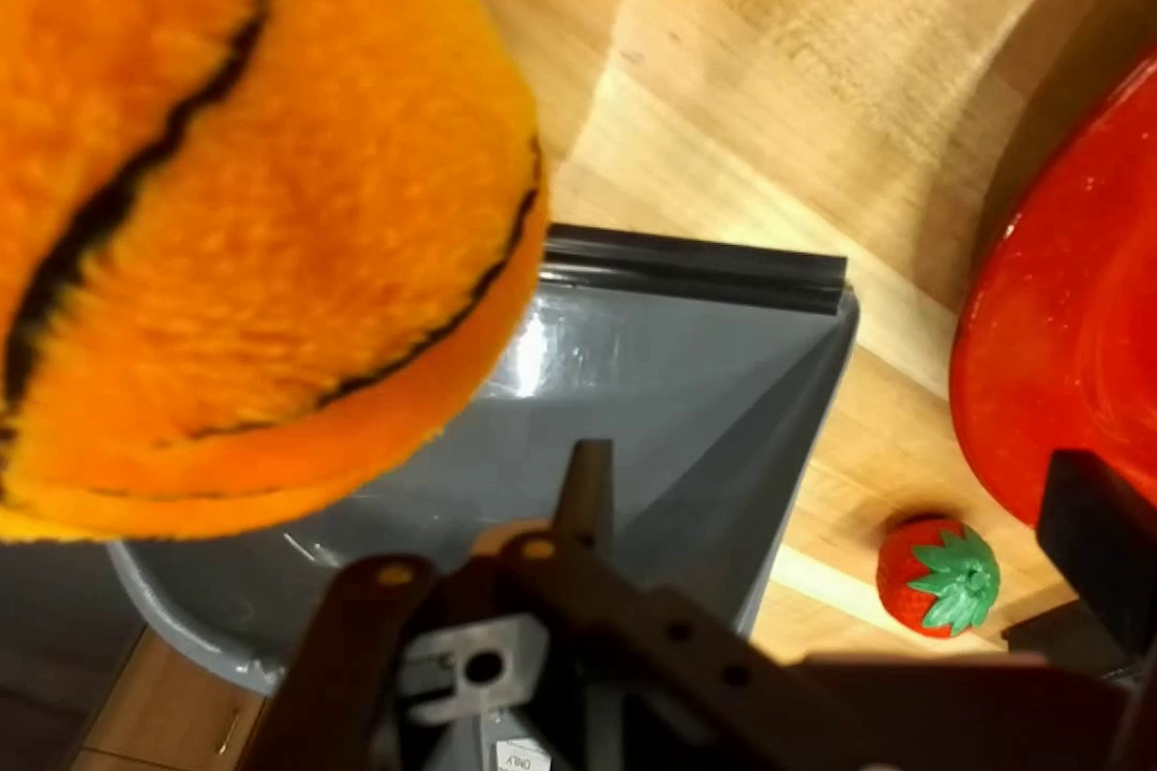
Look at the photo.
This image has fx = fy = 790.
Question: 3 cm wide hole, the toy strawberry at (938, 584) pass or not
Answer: no

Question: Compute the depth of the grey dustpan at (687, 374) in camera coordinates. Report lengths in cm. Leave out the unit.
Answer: 24.3

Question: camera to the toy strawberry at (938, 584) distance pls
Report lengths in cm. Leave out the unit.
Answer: 28.0

